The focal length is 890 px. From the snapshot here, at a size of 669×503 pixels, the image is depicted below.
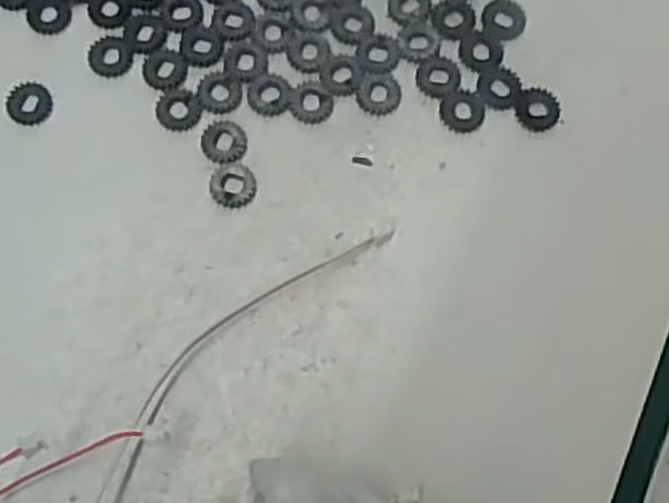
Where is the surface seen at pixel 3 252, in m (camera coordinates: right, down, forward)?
(-0.076, 0.000, 0.202)

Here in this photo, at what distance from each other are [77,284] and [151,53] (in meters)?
0.059

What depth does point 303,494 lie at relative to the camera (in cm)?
16.6

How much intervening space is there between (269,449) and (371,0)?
11.1 centimetres

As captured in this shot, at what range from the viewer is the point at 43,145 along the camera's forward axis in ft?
0.685

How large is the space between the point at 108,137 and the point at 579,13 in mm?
119

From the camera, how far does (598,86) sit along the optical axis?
8.57 inches

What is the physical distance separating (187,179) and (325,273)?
0.040m

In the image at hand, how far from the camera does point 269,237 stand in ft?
0.676

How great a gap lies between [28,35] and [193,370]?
3.62 inches

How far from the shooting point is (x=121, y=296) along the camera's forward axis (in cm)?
20.1

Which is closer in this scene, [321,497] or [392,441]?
[321,497]

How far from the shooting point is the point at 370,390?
196 mm

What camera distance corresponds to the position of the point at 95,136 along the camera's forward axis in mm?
210

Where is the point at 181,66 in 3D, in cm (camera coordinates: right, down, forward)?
(-3.7, -4.5, 21.4)

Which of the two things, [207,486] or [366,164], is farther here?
[366,164]

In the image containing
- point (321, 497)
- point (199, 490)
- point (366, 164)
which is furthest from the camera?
point (366, 164)

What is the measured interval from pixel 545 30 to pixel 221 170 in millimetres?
86

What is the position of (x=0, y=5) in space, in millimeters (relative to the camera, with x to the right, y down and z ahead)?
(-82, -61, 217)

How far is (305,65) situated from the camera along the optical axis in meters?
0.216

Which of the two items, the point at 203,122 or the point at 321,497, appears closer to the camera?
the point at 321,497

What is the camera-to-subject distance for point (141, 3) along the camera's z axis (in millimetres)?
218

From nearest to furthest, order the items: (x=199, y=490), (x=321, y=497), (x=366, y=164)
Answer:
(x=321, y=497) < (x=199, y=490) < (x=366, y=164)
